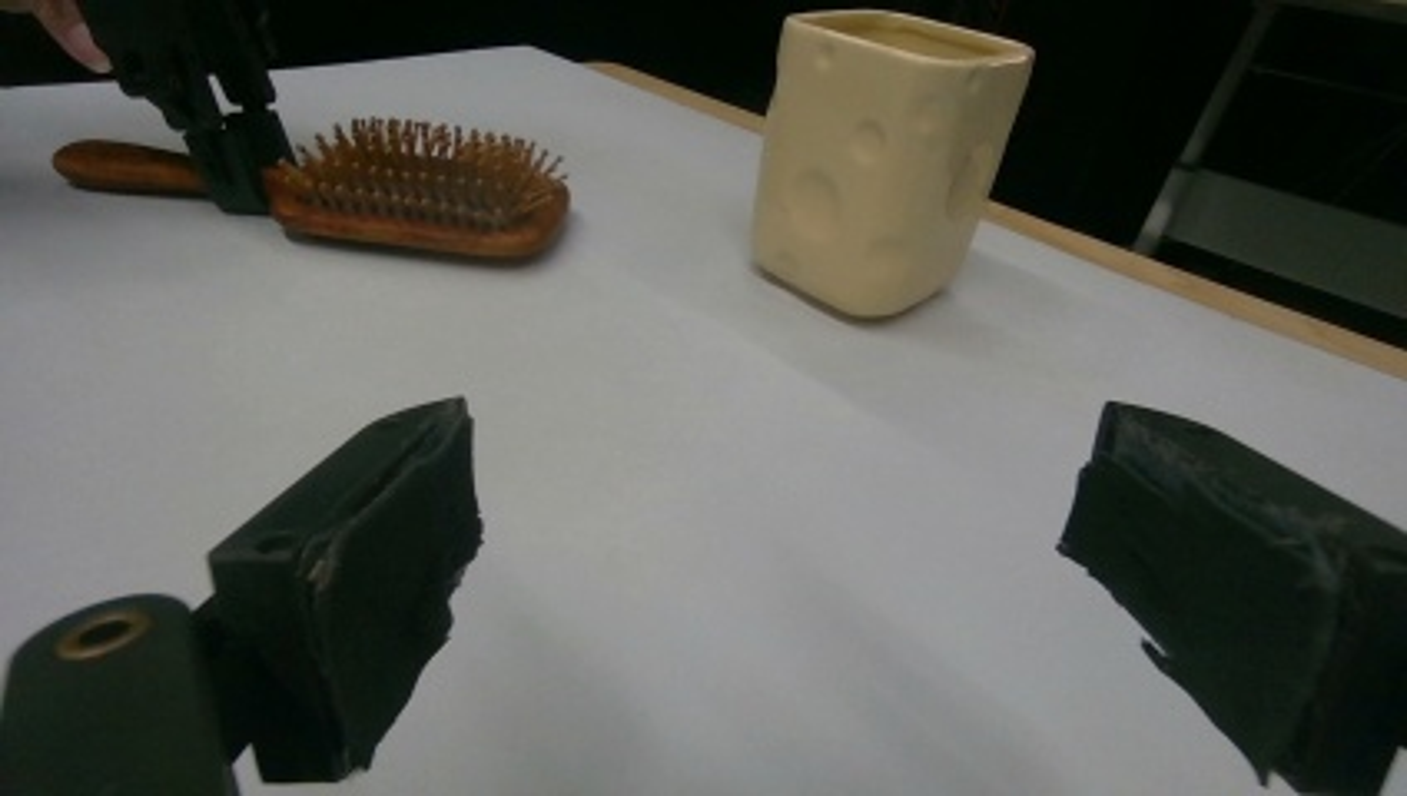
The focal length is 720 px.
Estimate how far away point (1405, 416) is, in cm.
30.5
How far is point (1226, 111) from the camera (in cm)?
136.8
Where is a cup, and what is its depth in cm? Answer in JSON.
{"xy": [900, 87], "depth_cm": 25.5}
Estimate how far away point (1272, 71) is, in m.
1.300
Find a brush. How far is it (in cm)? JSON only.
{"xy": [403, 184], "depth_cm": 32.3}
